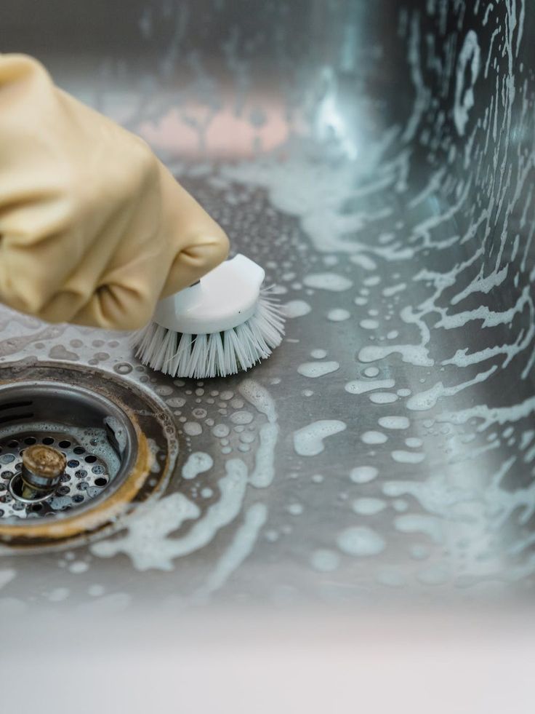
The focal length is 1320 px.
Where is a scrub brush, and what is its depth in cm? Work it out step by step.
Pixel: (214, 324)
Opposite edges: (141, 359), (272, 297)
Size in the image = √((272 - 141)² + (359 - 297)²) = 145 px
Actual size ≈ 6.5 cm
Depth = focal length × actual size / size in the image = 1320 × 6.5 / 145 = 59.2 cm
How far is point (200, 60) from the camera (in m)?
0.730
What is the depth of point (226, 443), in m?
0.571
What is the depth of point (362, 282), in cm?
66.2
